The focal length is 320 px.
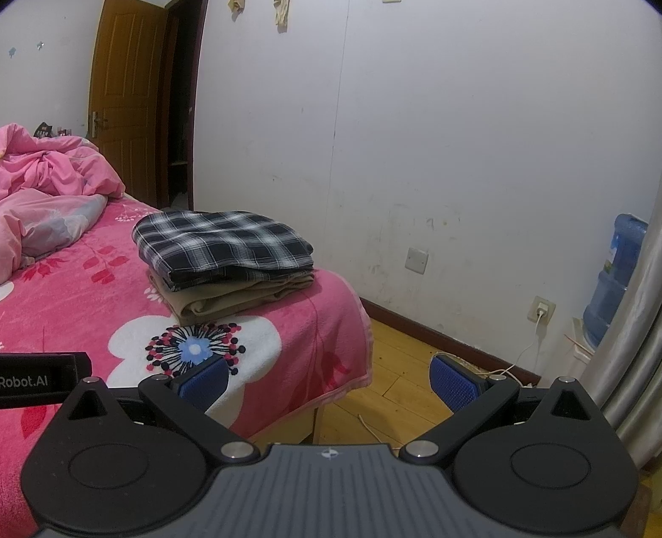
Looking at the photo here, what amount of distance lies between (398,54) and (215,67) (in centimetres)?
112.2

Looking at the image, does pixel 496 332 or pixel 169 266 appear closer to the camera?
pixel 169 266

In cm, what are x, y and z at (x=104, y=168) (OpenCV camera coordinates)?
(-80.2, -37.2, 87.9)

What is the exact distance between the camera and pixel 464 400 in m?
0.10

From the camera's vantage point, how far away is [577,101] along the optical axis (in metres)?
0.67

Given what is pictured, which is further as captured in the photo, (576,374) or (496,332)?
(496,332)

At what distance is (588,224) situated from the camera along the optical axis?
2.512 ft

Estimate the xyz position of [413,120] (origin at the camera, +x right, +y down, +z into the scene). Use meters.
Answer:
(0.292, -0.533, 1.018)

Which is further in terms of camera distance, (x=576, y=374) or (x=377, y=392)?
(x=377, y=392)

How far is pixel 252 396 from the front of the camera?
395mm

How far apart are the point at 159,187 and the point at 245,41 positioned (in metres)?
1.52

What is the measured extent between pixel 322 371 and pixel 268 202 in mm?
1192

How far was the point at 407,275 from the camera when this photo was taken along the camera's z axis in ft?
4.03

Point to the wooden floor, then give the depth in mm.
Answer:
[396, 374], 1081 mm

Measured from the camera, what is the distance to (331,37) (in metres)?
1.06

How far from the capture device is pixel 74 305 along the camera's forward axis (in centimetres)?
40.9

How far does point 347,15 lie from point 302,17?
240mm

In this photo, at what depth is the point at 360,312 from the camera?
1.856 ft
